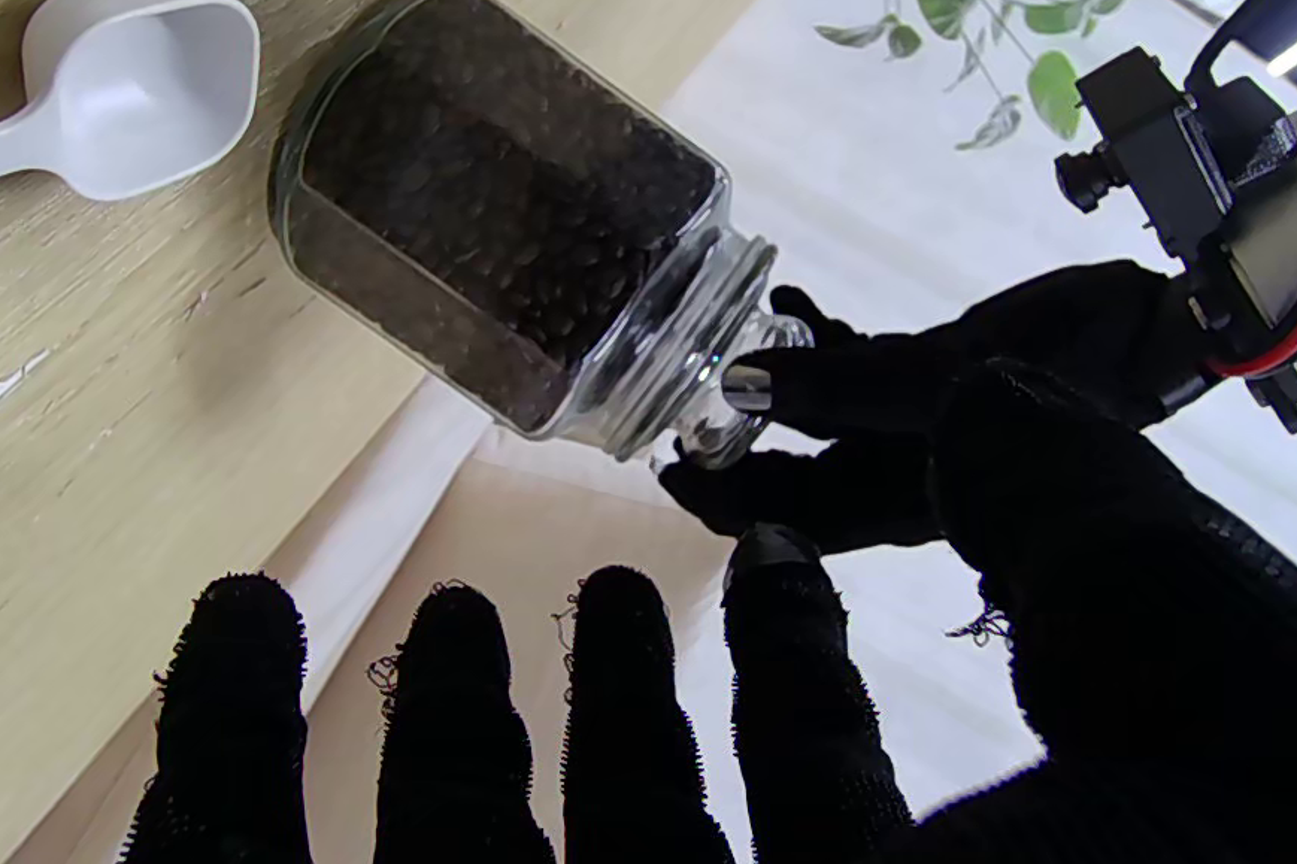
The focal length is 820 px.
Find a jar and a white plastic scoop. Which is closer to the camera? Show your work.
Jar: pixel (502, 212), depth ≈ 24.1 cm
White plastic scoop: pixel (144, 41), depth ≈ 16.0 cm
Compare the depths: 16.0 < 24.1
Answer: white plastic scoop
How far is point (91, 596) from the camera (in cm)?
33.4
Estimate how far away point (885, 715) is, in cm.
60.5
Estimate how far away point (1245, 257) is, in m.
0.211
